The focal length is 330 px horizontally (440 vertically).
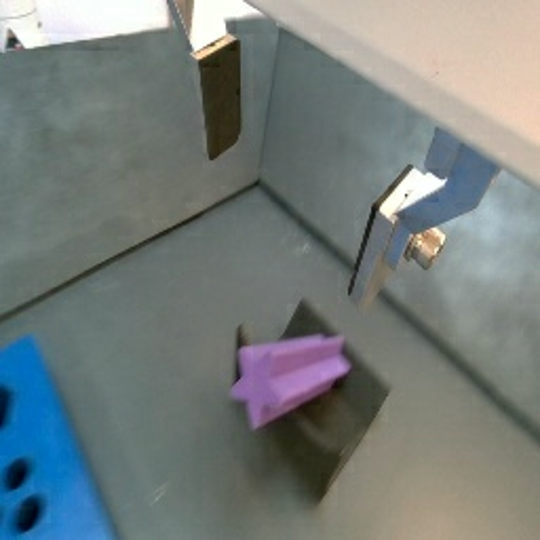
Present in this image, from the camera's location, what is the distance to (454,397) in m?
0.377

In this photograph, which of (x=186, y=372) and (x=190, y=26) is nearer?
(x=190, y=26)

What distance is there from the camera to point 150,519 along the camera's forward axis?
27.6 centimetres

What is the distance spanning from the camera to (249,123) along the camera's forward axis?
0.561 metres

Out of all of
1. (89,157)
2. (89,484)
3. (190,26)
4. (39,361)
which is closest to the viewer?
(190,26)

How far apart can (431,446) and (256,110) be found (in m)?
0.454

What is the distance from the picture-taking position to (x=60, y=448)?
251mm

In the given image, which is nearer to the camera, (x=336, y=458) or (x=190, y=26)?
(x=190, y=26)

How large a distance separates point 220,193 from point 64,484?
364mm

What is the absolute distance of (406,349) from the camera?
0.409m

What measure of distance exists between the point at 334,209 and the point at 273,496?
1.040ft

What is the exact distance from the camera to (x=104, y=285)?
0.412 metres

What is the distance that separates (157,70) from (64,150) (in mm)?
156

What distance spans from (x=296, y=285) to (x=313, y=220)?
101 mm

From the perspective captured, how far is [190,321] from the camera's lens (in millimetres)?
397

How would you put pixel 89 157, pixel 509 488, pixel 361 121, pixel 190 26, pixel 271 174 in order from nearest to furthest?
pixel 190 26
pixel 509 488
pixel 89 157
pixel 361 121
pixel 271 174

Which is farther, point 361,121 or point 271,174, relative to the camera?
point 271,174

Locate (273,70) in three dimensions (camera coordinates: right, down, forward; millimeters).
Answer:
(17, -272, 592)

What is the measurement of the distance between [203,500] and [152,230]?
0.280 m

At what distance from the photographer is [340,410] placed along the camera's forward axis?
1.130 ft

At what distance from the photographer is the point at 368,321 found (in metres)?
0.428

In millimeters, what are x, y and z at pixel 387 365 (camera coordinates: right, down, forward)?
(147, 84, 393)

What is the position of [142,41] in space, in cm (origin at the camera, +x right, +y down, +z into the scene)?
(-17.1, -24.5, 46.2)
